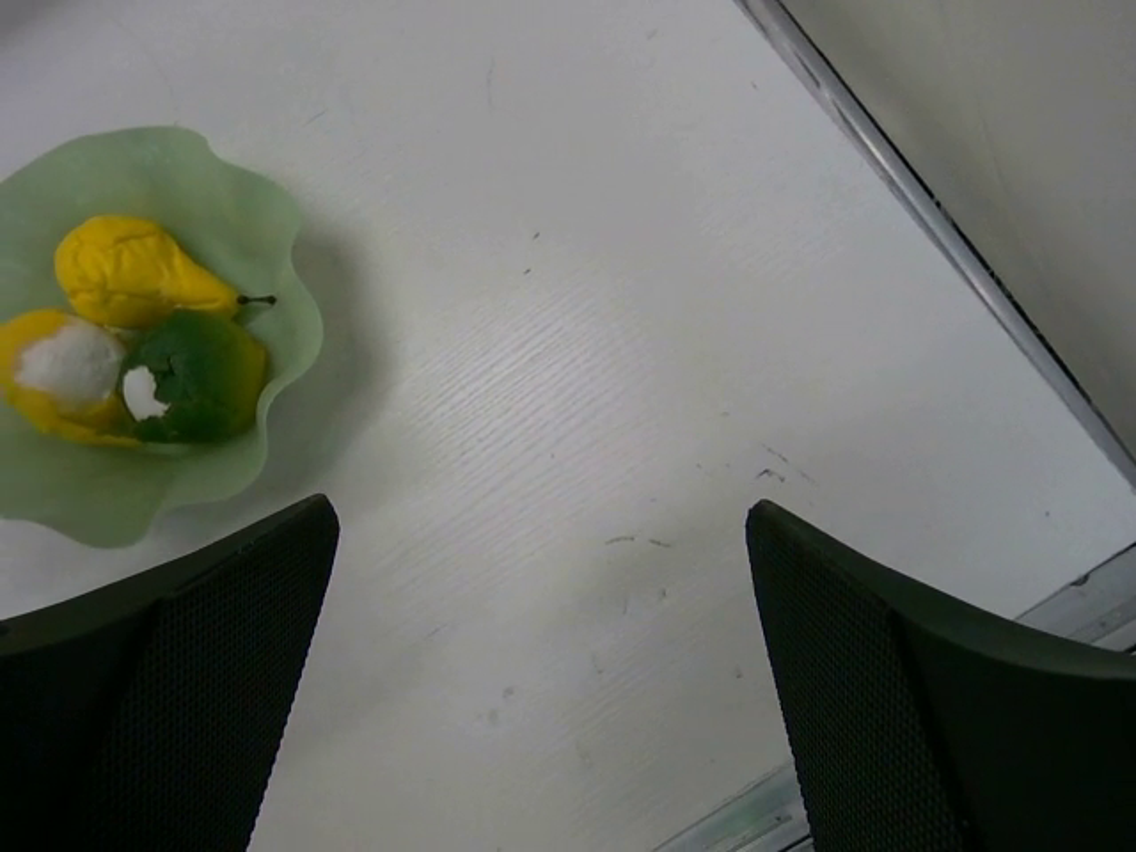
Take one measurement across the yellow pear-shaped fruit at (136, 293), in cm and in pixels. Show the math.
Real size ≈ 5.7 cm
Edges: (110, 326), (176, 245)
Size in the image = √((176 - 110)² + (326 - 245)²) = 104 px
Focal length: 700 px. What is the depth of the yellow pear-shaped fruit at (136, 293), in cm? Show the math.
Depth = focal length × real size / size in the image = 700 × 5.7 / 104 = 38.4 cm
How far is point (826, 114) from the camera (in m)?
0.383
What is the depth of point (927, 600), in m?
0.089
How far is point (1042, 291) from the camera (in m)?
0.348
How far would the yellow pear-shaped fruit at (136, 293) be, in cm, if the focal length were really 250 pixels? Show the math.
Depth = focal length × real size / size in the image = 250 × 5.7 / 104 = 13.7 cm
